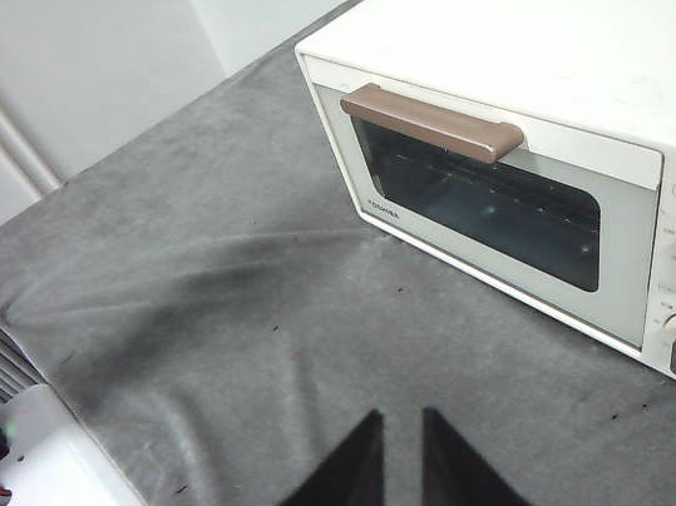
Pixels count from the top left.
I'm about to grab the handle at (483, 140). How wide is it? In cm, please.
2.4 cm
